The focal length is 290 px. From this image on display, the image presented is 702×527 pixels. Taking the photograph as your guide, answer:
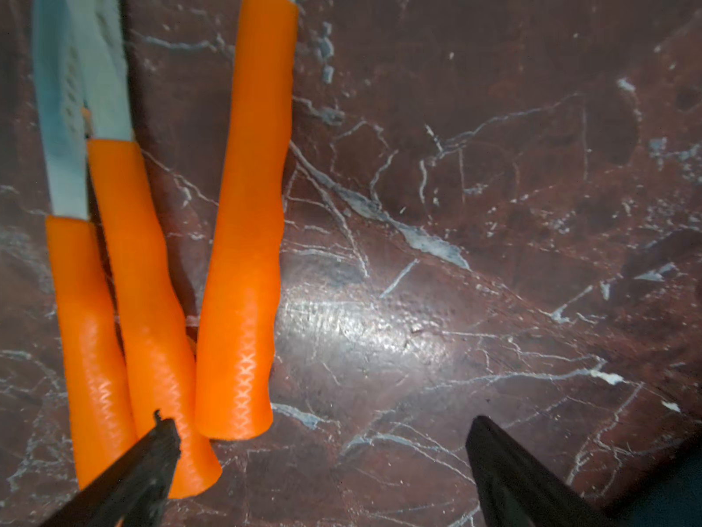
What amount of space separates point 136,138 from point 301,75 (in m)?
0.059

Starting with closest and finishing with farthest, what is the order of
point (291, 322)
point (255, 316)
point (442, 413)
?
1. point (255, 316)
2. point (291, 322)
3. point (442, 413)

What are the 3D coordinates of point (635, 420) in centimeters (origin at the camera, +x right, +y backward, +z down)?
(16.2, -18.5, 8.4)

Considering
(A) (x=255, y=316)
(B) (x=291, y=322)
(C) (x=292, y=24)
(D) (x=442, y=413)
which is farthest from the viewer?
(D) (x=442, y=413)

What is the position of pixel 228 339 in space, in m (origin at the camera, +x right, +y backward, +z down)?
(-0.045, -0.105, 0.026)

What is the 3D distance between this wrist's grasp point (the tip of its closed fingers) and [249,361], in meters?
0.037

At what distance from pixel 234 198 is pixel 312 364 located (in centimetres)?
8.1

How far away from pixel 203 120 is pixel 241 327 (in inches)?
2.65

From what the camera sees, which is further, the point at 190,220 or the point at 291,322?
the point at 291,322

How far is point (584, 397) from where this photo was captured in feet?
0.563

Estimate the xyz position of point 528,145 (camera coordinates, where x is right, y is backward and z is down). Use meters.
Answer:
(0.064, -0.113, -0.040)

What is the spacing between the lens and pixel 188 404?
11.8 centimetres

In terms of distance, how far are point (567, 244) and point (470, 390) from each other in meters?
0.079

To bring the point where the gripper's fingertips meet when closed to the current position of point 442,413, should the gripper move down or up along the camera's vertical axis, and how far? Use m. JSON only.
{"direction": "down", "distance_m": 0.025}

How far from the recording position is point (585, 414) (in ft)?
0.582

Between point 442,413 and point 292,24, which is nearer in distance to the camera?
point 292,24

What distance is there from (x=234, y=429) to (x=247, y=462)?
0.058 meters

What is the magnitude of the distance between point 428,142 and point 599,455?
212mm

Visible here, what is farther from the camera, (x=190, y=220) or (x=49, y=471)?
(x=49, y=471)

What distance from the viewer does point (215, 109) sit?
0.093 meters

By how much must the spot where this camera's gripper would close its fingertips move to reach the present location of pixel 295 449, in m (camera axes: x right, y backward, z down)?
(-0.022, -0.064, 0.044)

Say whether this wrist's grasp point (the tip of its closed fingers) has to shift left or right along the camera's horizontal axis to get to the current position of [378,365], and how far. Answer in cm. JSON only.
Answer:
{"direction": "right", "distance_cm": 2.1}

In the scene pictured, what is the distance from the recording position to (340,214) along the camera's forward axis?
0.113 metres

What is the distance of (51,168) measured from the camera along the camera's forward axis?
0.288 feet

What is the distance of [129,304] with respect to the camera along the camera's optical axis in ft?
0.328

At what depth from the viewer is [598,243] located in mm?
134

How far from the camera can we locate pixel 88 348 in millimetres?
104
